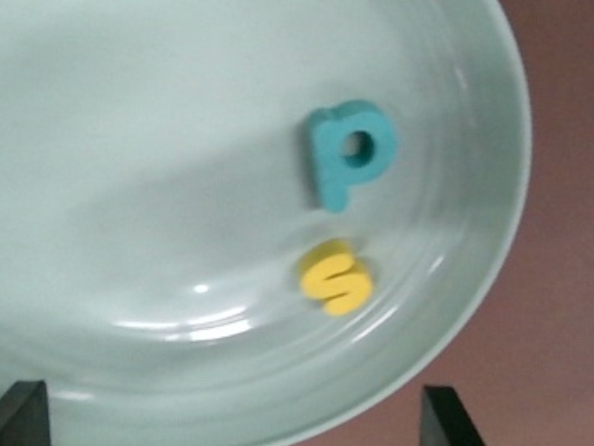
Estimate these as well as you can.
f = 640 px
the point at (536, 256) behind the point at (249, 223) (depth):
0.03 m
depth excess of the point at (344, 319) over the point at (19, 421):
0.08 m
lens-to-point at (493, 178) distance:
0.18 m
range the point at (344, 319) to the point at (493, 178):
0.07 m
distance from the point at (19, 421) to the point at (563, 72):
0.17 m
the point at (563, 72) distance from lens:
0.19 m
